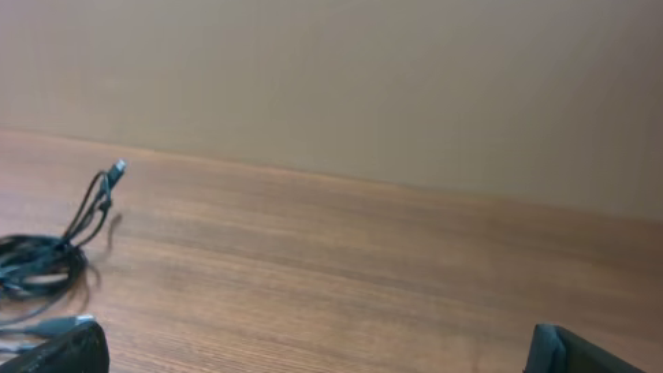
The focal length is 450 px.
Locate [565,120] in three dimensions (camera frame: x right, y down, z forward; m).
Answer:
(0.293, -0.082, 0.558)

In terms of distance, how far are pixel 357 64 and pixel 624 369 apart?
0.539 meters

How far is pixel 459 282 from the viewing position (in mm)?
434

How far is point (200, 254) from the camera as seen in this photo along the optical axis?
44.2 centimetres

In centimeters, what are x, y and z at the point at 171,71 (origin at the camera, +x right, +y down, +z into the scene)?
(-23.0, -16.5, 63.1)

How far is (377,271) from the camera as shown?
0.440 metres

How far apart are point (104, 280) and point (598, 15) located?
58.9 centimetres

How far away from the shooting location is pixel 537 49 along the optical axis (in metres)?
0.529

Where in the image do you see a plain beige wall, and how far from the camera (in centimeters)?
[369,49], 56.6 centimeters

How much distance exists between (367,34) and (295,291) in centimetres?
33.6

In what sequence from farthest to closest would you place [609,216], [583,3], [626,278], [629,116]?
1. [609,216]
2. [629,116]
3. [583,3]
4. [626,278]

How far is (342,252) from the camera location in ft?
1.530

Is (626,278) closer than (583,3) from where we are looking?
Yes

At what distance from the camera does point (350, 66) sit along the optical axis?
0.580 m

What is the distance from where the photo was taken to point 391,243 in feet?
1.601

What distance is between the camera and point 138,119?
673 millimetres

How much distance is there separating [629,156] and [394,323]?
40.4cm

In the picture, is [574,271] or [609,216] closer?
[574,271]
